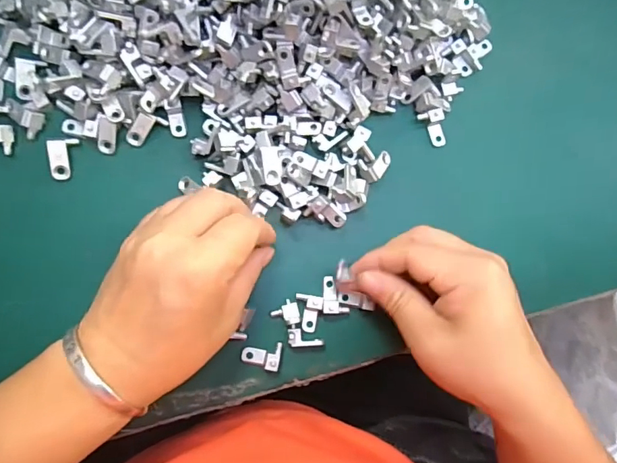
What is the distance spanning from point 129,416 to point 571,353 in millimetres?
451

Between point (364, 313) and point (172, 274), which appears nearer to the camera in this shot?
point (172, 274)

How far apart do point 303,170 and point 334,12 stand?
94 mm

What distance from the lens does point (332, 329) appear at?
0.296 metres

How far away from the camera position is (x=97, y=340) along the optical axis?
0.732 ft

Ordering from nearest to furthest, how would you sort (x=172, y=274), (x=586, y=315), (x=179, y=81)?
(x=172, y=274) < (x=179, y=81) < (x=586, y=315)

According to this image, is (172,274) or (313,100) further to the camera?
(313,100)

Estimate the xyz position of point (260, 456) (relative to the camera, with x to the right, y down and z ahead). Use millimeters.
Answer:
(-27, 128, 261)

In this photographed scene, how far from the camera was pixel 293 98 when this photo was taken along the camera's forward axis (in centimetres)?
28.7

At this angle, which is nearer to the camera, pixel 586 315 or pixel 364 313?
pixel 364 313

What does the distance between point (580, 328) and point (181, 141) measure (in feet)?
1.397

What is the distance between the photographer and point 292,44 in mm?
285

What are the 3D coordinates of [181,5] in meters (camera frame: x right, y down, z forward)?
(-0.071, -0.127, 0.267)

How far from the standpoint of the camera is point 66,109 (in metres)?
0.288

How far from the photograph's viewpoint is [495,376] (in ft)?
0.739

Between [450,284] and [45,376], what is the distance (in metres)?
0.199

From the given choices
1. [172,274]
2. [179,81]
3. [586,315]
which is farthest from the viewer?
[586,315]

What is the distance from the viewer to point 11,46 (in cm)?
28.7

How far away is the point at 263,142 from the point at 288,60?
2.00 inches

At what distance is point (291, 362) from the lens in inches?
11.44

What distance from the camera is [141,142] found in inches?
11.53

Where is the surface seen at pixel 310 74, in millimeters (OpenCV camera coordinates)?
(1, -96, 287)

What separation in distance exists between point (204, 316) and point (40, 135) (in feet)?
0.539
